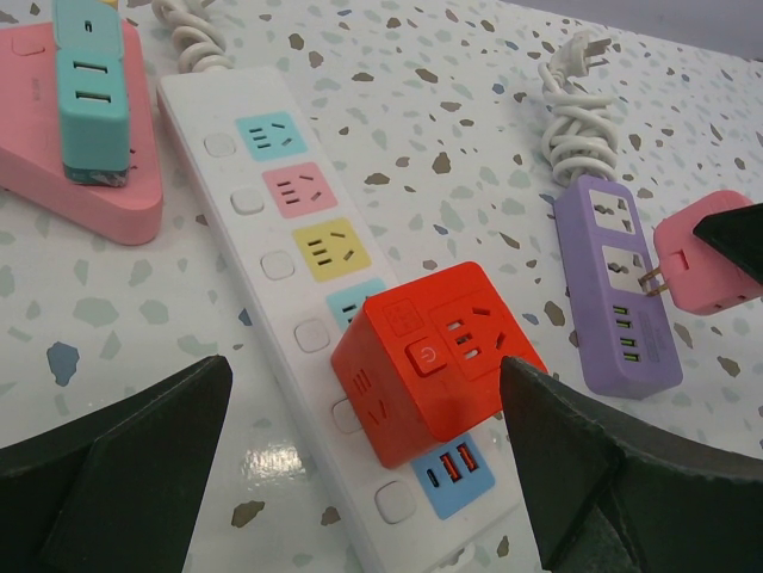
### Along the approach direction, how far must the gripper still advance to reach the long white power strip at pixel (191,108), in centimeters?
Still 17.7 cm.

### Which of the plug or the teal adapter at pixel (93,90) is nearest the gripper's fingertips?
My pick is the teal adapter.

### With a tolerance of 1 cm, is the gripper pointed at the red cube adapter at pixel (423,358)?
no

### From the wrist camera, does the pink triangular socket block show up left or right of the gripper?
Hmm, left.

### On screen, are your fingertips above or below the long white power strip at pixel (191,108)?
The fingertips appear below the long white power strip at pixel (191,108) in the frame.

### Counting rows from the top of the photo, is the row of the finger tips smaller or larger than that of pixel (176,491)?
The row number is smaller for the finger tips.

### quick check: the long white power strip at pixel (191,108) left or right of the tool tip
Confirmed: left.

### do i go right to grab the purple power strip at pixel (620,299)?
yes

